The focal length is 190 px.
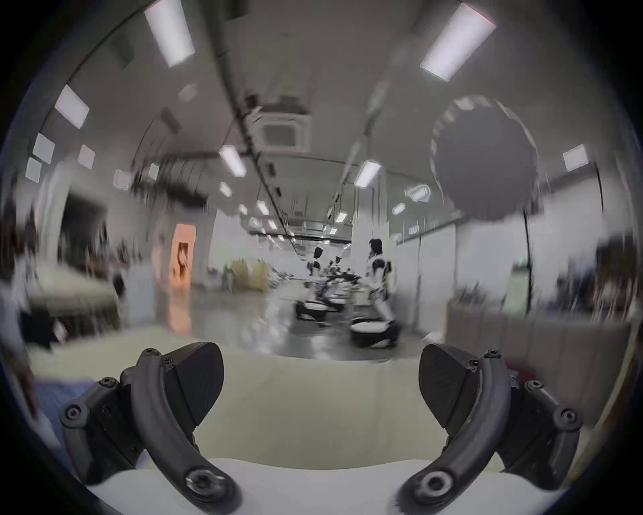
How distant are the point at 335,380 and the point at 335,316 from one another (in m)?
3.71

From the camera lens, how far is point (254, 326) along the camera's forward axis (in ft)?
10.24

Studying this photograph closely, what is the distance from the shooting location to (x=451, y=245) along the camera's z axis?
230.7 centimetres

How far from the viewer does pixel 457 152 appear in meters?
0.93

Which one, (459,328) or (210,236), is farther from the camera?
(210,236)

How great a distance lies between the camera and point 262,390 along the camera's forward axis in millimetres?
621

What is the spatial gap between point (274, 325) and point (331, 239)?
5.61 m

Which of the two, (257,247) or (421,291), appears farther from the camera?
(257,247)

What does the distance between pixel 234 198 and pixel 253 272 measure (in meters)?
3.29

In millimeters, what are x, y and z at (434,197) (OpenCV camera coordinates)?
(4996, -2652, 7168)

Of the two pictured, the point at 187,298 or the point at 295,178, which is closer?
the point at 187,298

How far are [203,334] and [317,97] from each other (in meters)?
5.41

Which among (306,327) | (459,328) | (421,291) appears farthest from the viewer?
(306,327)

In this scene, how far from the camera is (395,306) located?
157.57 inches

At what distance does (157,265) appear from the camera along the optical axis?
5631 millimetres

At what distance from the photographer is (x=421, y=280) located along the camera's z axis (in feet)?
10.09

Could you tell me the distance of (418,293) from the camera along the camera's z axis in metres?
3.11

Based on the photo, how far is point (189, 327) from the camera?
2414 mm

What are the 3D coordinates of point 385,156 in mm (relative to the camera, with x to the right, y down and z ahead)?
(2143, -3377, 5560)

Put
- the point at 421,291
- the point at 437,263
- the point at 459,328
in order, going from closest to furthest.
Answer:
the point at 459,328, the point at 437,263, the point at 421,291

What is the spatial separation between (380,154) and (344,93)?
2607 mm

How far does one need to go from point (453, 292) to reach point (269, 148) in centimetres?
396.0

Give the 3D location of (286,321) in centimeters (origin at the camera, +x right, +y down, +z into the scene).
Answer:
(-70.7, 130.1, 370.3)
